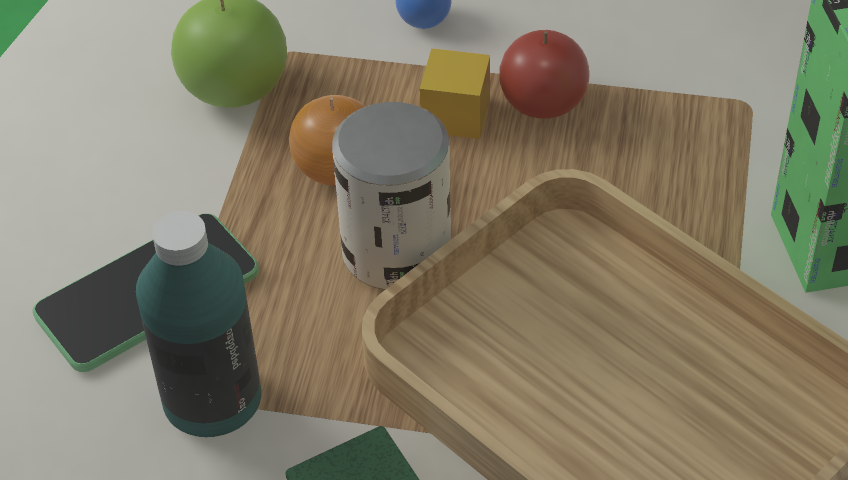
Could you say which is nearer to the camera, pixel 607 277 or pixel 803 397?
pixel 803 397

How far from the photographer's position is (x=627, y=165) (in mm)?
1203

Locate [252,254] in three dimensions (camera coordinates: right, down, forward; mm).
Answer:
(-117, 10, 1156)

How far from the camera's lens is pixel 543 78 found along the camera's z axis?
1192mm

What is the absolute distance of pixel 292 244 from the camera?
3.809 ft

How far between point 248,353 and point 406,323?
4.95 inches

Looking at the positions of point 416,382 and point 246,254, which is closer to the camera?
point 416,382

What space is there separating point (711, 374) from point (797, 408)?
57 mm

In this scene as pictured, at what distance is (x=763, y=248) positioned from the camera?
1148 millimetres

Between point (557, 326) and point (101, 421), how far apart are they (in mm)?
298

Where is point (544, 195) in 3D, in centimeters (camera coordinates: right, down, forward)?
(8.2, -3.0, 115.7)

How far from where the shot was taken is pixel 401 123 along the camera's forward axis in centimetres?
108.0

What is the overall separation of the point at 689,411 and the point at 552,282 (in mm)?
133

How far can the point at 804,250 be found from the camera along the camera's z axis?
1108 mm

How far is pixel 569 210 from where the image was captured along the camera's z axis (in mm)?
1171

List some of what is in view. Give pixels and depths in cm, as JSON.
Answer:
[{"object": "cube", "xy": [457, 90], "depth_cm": 119.6}, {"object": "can", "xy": [391, 190], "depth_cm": 105.4}]

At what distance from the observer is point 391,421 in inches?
41.75
